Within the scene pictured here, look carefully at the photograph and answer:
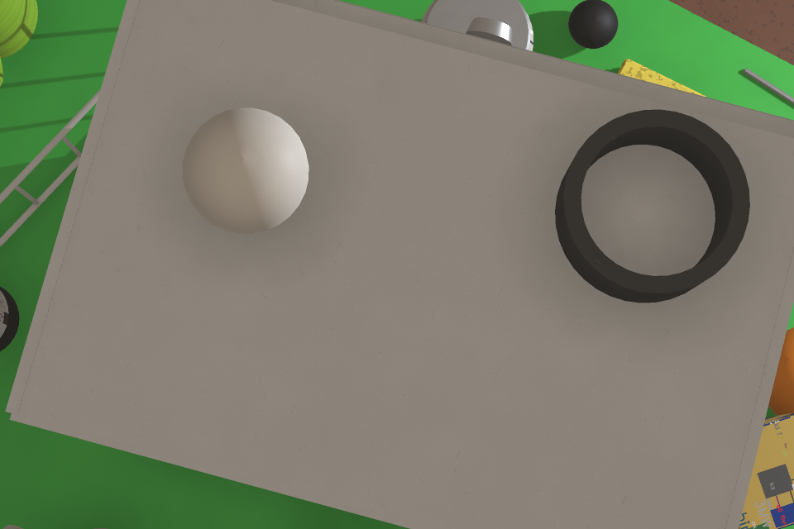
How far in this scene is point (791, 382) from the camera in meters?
1.331

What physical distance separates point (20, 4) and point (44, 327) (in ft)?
1.697

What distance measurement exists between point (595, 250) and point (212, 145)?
0.649 ft

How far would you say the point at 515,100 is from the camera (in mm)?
938

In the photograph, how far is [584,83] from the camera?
939 mm

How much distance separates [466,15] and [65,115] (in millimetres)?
342

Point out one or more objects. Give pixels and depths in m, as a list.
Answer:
- ball [246,170]: 0.868 m

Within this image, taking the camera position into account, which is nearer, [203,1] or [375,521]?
[203,1]

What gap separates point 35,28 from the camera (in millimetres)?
1431

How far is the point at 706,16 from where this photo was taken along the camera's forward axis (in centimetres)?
228.2

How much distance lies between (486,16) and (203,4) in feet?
1.370

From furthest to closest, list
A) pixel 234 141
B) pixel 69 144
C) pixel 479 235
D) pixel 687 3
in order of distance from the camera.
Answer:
pixel 687 3
pixel 69 144
pixel 479 235
pixel 234 141

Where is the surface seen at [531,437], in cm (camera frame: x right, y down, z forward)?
(7.0, 9.0, 91.6)

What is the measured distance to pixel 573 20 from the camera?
55.23 inches

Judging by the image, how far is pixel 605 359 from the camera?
0.921m

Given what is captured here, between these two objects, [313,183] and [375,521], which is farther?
[375,521]

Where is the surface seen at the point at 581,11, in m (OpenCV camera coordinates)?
(0.146, -0.201, 1.399)

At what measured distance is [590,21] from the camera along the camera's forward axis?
139.4 centimetres
